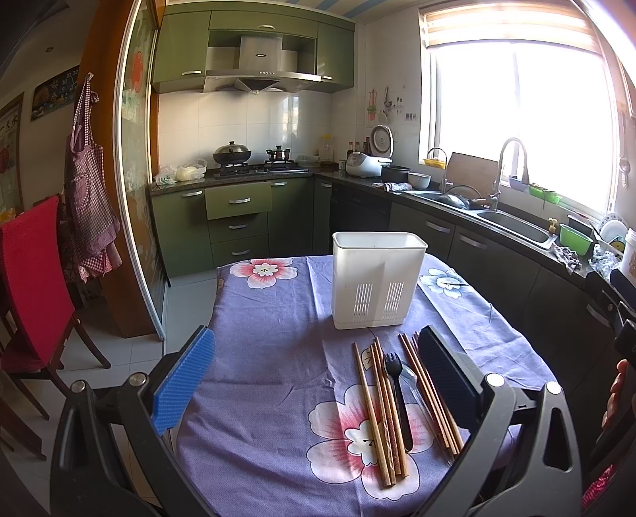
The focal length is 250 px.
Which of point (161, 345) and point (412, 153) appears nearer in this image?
point (161, 345)

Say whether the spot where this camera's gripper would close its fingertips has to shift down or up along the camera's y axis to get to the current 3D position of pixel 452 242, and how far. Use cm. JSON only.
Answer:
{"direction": "up", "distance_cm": 11.1}

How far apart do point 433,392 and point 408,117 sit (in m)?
1.88

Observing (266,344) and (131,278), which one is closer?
(266,344)

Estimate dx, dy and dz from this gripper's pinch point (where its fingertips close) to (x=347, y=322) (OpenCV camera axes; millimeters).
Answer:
(53, 70, 273)

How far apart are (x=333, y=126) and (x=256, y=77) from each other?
3.411 ft

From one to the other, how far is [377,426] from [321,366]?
0.414 ft

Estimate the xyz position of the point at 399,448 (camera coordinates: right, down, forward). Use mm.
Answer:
(96, 217, 209)

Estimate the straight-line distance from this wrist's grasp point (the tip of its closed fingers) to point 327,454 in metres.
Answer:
0.20

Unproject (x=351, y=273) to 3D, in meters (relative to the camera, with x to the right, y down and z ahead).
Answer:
(0.051, 0.019, 0.356)

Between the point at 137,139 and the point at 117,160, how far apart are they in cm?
53.9

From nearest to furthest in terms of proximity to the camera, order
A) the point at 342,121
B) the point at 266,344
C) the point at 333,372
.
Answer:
the point at 333,372
the point at 266,344
the point at 342,121

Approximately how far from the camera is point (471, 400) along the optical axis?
0.200ft

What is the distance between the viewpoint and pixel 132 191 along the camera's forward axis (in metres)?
1.05

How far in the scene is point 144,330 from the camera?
1.19 meters

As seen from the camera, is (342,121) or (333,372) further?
(342,121)

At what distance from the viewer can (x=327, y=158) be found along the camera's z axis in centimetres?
237.5

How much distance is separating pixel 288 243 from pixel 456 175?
140.8 cm

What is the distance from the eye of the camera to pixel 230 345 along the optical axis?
0.36m

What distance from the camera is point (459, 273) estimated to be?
2.953 ft

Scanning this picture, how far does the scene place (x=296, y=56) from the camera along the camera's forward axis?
1804 millimetres

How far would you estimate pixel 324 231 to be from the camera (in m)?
1.93

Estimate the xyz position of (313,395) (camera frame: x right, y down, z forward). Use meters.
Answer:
(-0.004, 0.179, 0.291)

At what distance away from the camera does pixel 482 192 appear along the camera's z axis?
3.687 feet

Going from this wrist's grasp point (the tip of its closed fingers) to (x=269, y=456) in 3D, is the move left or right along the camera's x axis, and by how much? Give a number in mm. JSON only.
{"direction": "left", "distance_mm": 52}

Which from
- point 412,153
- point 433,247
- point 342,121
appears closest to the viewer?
point 433,247

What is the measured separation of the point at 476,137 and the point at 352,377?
167.4 cm
